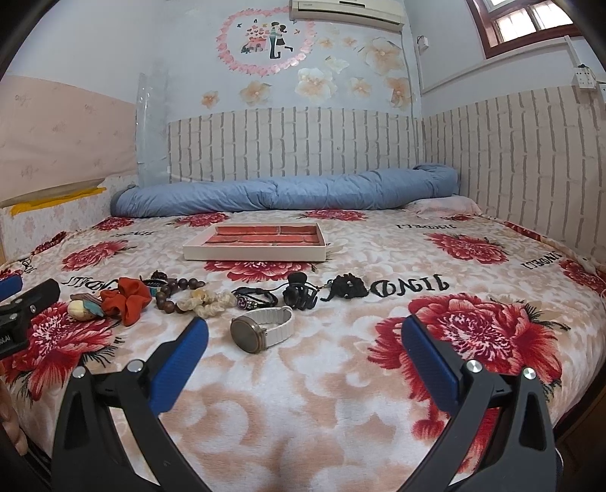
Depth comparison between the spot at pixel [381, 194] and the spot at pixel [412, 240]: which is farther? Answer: the spot at pixel [381, 194]
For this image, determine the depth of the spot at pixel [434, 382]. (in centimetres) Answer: approximately 7.0 cm
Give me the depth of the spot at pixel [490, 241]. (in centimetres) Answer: approximately 62.7 cm
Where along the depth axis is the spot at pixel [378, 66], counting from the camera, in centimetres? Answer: approximately 124.1 cm
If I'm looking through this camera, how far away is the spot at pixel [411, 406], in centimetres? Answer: approximately 15.0 cm
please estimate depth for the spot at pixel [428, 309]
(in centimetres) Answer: approximately 29.5 cm
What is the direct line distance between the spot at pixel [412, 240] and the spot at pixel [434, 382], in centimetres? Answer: approximately 62.3 cm
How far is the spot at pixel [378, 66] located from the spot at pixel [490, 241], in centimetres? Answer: approximately 142.8 cm
